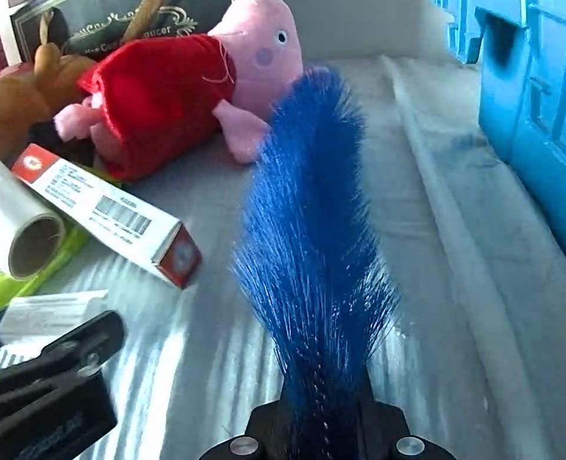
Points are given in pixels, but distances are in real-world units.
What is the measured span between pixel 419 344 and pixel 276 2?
0.272 metres

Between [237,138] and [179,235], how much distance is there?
10.9 cm

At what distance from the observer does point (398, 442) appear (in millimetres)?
70

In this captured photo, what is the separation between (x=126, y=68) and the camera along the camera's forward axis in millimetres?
195

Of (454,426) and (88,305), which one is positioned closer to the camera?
(454,426)

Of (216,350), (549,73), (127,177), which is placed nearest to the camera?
(549,73)

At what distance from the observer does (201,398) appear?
0.134 m

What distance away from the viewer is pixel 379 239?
0.185 m

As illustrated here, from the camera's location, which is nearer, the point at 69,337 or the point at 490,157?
the point at 69,337

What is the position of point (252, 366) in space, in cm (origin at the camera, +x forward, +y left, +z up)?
(14.2, 1.4, -5.6)

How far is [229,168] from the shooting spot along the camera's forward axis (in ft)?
0.826

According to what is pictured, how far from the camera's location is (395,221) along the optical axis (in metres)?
0.193

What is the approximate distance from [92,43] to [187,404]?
0.353 meters

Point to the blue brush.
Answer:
[313,244]

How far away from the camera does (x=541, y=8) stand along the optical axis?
0.096 meters

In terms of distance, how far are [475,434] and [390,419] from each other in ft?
0.177

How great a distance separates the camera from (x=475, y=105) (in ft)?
1.020

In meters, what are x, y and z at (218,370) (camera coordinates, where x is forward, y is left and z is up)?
(0.143, 0.028, -0.058)
